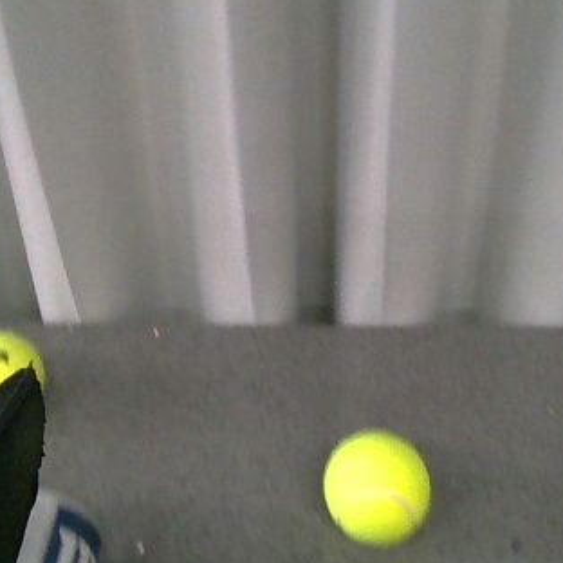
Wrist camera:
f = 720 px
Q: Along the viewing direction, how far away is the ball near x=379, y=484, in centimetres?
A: Depth: 44.0 centimetres.
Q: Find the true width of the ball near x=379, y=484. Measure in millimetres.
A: The ball near x=379, y=484: about 68 millimetres.
